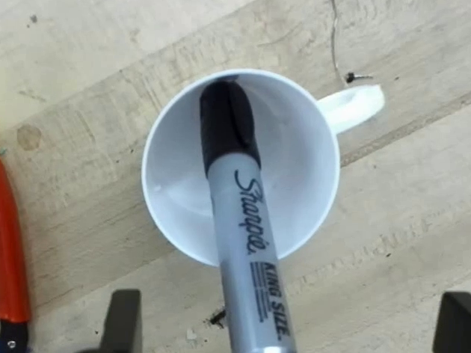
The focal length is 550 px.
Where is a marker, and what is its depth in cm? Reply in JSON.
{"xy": [256, 306], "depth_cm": 17.5}
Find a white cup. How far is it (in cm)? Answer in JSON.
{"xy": [299, 120], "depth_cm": 20.9}
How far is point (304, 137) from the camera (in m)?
0.21
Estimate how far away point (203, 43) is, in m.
0.26
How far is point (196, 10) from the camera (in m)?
0.26
